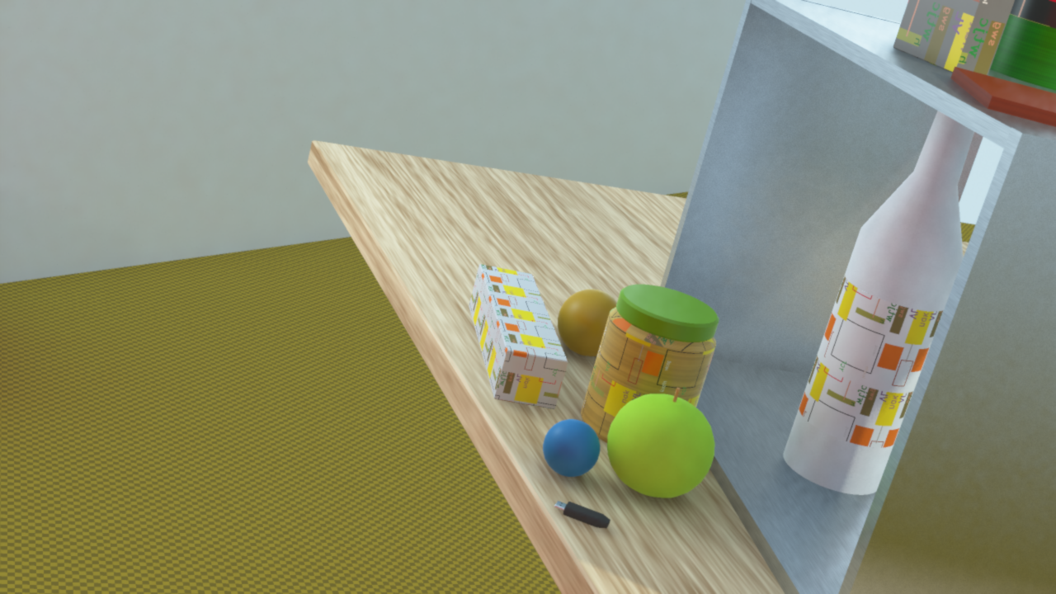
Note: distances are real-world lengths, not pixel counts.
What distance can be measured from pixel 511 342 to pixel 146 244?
9.121 ft

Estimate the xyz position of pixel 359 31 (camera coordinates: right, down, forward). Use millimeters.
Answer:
(-473, -744, 4008)

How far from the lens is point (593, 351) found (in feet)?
3.941

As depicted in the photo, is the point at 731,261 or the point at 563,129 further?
the point at 563,129

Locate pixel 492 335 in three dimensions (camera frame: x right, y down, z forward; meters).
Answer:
(-0.028, 0.031, 1.136)

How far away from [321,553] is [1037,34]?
1897mm

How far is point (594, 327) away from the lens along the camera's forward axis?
1.189 metres

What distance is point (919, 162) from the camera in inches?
39.86

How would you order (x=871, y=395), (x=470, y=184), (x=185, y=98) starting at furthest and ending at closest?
1. (x=185, y=98)
2. (x=470, y=184)
3. (x=871, y=395)

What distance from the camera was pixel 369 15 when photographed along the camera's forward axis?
4013mm

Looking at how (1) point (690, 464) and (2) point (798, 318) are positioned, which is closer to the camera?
(1) point (690, 464)

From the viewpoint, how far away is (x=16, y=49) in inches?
124.28

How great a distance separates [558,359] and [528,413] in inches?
1.85

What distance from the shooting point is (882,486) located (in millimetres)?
819

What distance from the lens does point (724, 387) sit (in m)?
1.203

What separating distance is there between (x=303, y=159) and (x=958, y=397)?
3.382 m

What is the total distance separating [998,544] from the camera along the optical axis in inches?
33.07
